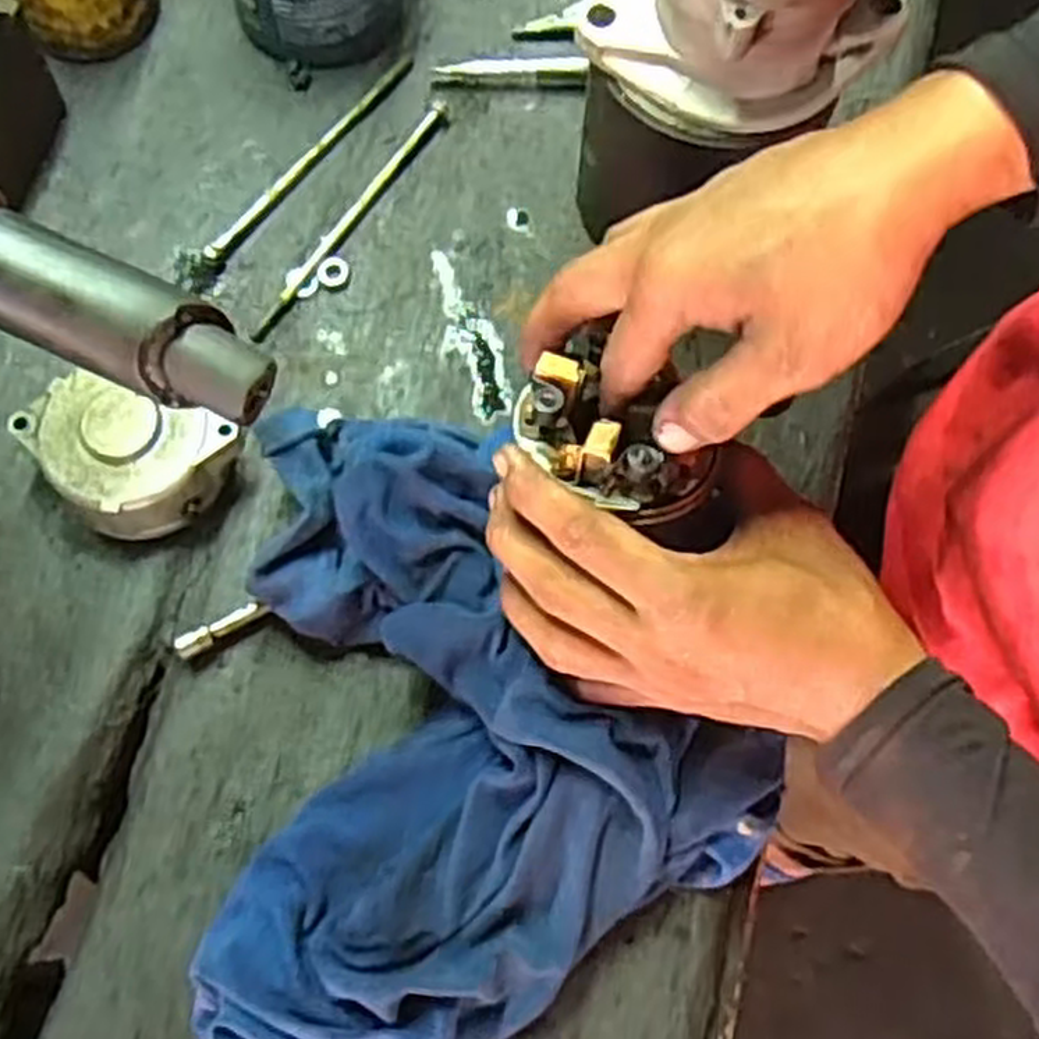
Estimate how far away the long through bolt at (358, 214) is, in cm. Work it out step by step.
Endpoints: (448, 108), (257, 336)
Real size ≈ 15.5 cm
Size in pixels = sqrt((448 - 257)^2 + (336 - 108)^2) = 297 px
Focal length ≈ 1060 px
Depth = focal length * real size / size in pixels = 1060 * 15.5 / 297 = 55.3 cm
